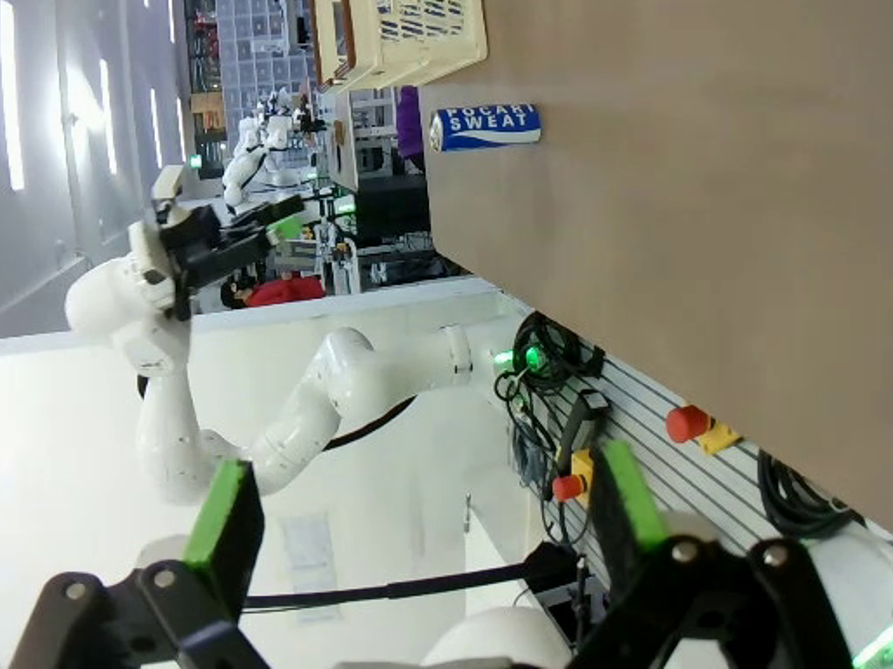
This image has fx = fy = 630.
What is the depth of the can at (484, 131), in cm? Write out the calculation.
True size ≈ 5.0 cm
Opposite edges: (483, 107), (486, 149)
Size in the image = √((486 − 483)² + (149 − 107)²) = 42 px
Depth = focal length × true size / size in the image = 630 × 5.0 / 42 = 75.0 cm
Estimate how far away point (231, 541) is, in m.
0.141
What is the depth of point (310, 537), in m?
2.217
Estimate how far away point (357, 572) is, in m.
2.285
